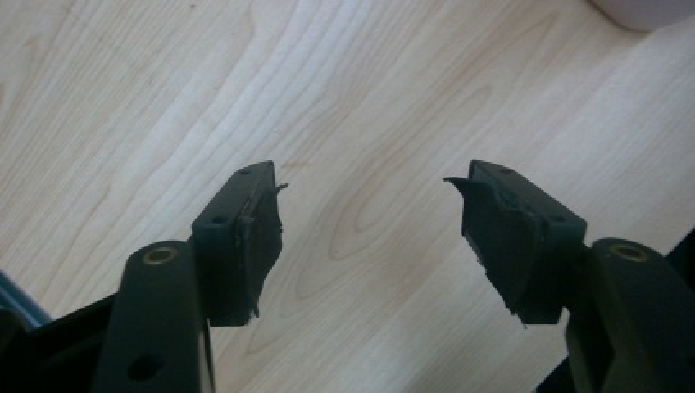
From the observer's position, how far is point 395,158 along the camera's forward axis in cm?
19.4

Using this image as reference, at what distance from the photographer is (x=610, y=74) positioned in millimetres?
183

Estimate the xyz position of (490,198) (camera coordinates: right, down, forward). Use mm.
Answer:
(39, 1, 94)

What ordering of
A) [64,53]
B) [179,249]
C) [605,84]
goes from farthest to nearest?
1. [64,53]
2. [605,84]
3. [179,249]

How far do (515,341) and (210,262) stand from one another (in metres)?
0.18

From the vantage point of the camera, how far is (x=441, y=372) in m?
0.20

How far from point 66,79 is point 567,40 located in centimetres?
28.4

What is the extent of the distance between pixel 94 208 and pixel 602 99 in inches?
11.48

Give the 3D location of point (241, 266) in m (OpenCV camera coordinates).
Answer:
(-0.023, 0.016, 0.078)

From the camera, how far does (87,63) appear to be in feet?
0.68

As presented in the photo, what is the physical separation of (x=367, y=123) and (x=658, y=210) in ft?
0.52

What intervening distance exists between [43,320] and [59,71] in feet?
0.49

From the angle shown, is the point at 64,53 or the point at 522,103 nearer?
the point at 522,103

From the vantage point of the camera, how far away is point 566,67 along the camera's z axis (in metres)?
0.18

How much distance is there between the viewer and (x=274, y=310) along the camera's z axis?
203mm

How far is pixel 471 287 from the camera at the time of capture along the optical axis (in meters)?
0.19

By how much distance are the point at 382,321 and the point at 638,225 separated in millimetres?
145

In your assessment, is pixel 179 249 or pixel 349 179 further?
pixel 349 179

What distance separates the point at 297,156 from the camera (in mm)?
199

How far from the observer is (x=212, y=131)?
7.97 inches

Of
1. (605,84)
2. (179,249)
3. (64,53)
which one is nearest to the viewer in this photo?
(179,249)

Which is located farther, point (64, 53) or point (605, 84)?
point (64, 53)

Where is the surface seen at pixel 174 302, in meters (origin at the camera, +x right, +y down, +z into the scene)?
(-0.030, 0.018, 0.061)
